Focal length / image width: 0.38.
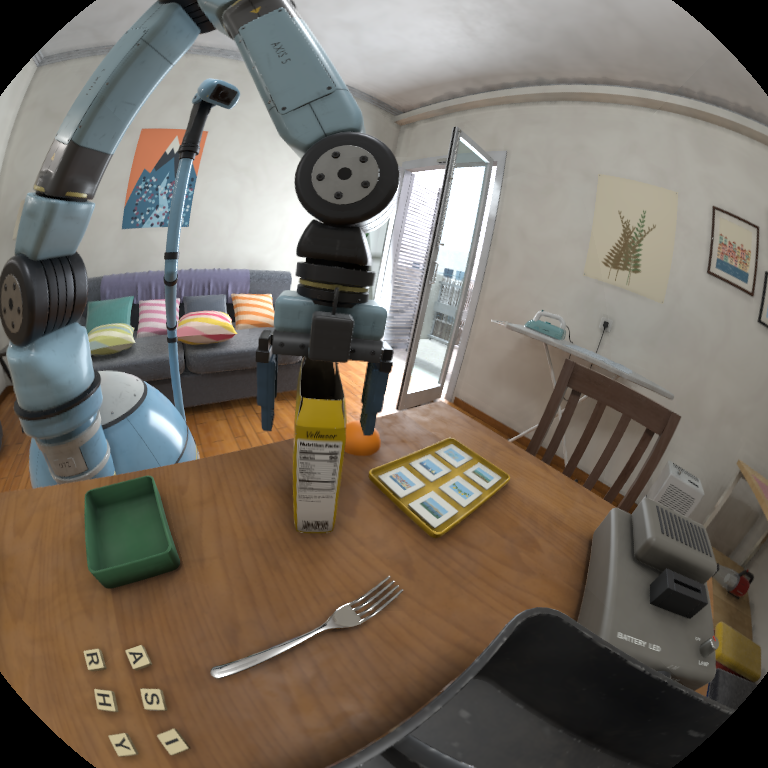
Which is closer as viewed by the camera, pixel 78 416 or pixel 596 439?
pixel 78 416

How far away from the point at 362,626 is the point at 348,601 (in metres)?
0.030

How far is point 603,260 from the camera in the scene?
1.400m

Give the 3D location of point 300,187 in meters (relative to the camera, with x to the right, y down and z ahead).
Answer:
(-0.061, -0.145, 0.173)

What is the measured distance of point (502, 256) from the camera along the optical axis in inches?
78.10

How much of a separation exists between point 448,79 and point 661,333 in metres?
2.703

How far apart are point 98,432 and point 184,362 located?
1432mm

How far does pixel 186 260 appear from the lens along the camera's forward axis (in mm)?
1887

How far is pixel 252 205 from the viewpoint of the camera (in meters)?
2.035

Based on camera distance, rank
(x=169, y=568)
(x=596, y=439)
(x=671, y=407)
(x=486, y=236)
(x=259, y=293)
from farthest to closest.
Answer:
1. (x=259, y=293)
2. (x=486, y=236)
3. (x=596, y=439)
4. (x=671, y=407)
5. (x=169, y=568)

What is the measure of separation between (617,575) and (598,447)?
1.899m

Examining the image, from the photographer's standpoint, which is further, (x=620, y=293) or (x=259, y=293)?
(x=259, y=293)

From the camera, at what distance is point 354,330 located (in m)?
0.238

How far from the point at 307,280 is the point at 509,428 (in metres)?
2.244

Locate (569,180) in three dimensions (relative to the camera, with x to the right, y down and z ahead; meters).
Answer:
(1.335, -1.464, 1.413)

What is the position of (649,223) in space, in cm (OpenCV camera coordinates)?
(169.0, -102.1, 107.6)

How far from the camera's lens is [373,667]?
6.37 inches

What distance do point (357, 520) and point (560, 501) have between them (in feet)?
1.122

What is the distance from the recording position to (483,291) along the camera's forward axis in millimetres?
2173

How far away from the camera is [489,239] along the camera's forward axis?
202.4 cm

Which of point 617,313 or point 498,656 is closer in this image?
point 498,656

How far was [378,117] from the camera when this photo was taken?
88.22 inches

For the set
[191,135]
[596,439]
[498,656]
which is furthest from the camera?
[596,439]
